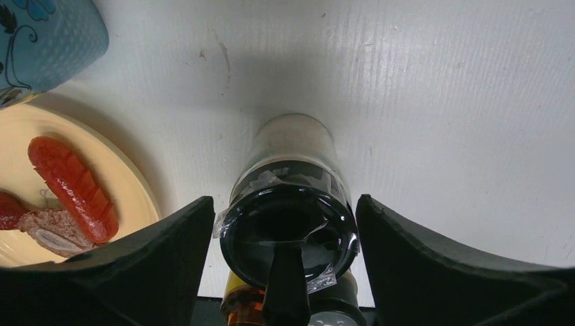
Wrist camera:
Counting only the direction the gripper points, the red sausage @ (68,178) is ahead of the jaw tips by 4.9cm.
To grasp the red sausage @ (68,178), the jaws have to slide left.
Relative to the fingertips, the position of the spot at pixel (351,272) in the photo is lower.
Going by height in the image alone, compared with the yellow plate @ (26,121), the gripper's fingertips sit lower.
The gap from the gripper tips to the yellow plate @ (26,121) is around 21.4cm.
